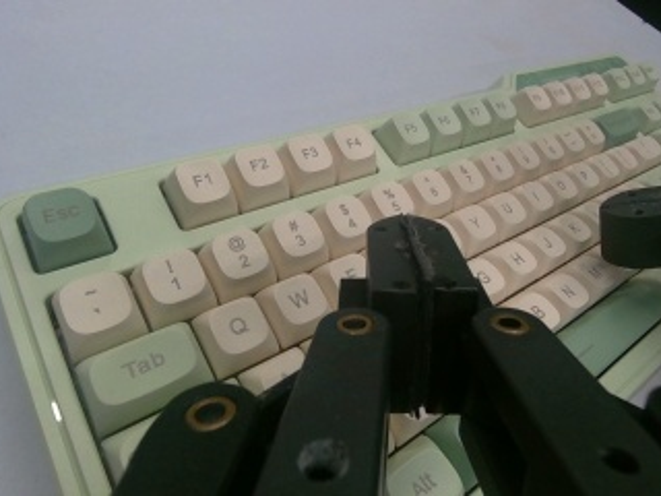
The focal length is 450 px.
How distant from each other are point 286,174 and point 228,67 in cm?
12.2

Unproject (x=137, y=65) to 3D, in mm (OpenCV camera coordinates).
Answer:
(-94, -89, 222)

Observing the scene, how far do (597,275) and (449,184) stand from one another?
65 mm

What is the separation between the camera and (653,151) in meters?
0.224

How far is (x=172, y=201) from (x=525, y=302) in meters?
0.118

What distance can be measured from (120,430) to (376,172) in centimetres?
11.7

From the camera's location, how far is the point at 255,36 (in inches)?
10.27

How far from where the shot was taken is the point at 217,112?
0.215m

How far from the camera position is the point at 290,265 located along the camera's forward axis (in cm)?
13.3

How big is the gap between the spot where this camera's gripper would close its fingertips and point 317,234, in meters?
0.035

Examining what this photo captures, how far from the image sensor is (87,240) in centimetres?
11.9

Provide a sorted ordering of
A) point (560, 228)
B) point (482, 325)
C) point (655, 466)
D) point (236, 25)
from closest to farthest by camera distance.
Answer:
point (655, 466)
point (482, 325)
point (560, 228)
point (236, 25)

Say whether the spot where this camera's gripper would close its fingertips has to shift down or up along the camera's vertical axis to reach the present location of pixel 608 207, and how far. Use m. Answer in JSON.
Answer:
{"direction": "up", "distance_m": 0.020}

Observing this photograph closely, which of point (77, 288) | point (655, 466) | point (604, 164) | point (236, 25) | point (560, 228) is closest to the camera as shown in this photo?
point (655, 466)

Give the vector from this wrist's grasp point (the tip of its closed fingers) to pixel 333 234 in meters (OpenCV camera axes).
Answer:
(-0.016, -0.011, 0.029)

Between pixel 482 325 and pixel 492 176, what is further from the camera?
pixel 492 176

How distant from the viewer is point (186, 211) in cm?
13.3

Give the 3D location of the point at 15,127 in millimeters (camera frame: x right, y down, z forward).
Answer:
(-124, -48, 182)

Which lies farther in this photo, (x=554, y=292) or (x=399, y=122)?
(x=399, y=122)

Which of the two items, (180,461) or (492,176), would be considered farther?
(492,176)

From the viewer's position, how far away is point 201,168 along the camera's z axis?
0.449 ft

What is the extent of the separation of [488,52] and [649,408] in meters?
0.320

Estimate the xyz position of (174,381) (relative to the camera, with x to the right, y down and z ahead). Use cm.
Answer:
(-3.6, 3.1, 10.6)

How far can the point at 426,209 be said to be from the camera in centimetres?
15.9

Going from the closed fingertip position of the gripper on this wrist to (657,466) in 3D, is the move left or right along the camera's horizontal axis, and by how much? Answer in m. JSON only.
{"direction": "right", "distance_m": 0.017}

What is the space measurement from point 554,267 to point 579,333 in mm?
28

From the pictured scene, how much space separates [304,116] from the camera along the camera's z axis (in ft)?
0.748
